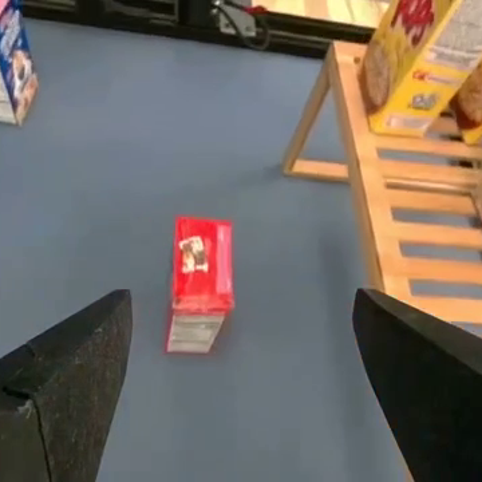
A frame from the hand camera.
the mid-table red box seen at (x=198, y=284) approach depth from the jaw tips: 168 mm
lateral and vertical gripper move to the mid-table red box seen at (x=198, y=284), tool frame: 19 mm to the left; 77 mm down
